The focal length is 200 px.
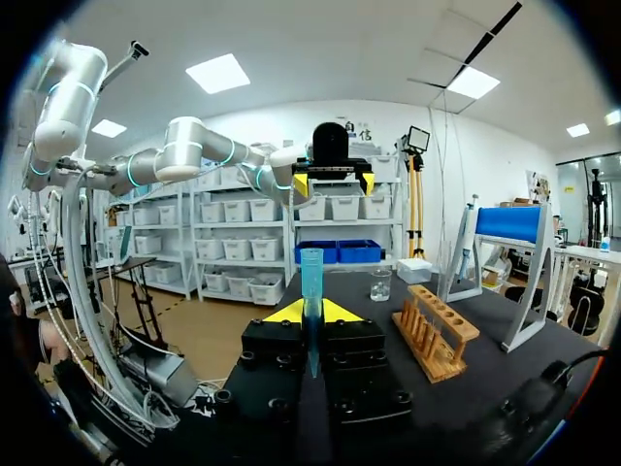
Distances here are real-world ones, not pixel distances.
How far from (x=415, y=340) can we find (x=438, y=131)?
3.091 metres

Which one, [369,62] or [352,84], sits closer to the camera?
[369,62]

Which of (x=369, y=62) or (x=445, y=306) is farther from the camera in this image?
(x=369, y=62)

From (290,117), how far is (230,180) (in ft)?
3.992

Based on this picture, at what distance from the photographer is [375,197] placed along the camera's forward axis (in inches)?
74.26

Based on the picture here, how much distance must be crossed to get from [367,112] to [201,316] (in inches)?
127.23

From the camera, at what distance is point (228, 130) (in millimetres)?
2561

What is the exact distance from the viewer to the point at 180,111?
2213 mm

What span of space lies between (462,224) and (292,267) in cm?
176.8

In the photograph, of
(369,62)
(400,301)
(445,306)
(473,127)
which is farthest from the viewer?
(473,127)

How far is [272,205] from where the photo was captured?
2.071 metres

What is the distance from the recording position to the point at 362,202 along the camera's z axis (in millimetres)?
1987

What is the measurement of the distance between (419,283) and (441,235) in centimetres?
223.5

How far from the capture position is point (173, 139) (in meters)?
0.431

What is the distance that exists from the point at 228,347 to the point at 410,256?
185.5cm

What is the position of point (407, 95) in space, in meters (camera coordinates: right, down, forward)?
(1.260, -1.786, 2.169)

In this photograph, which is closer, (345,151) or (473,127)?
(345,151)

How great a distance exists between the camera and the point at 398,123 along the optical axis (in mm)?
2418

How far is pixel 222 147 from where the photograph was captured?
59.1cm

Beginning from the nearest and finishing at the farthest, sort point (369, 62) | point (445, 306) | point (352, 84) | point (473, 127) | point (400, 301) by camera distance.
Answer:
point (445, 306) → point (400, 301) → point (369, 62) → point (352, 84) → point (473, 127)

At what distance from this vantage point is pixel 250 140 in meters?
2.549

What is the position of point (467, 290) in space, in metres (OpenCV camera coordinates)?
(0.504, 0.212, 0.515)

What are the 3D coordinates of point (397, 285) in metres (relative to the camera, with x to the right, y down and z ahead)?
(0.294, 0.211, 0.666)
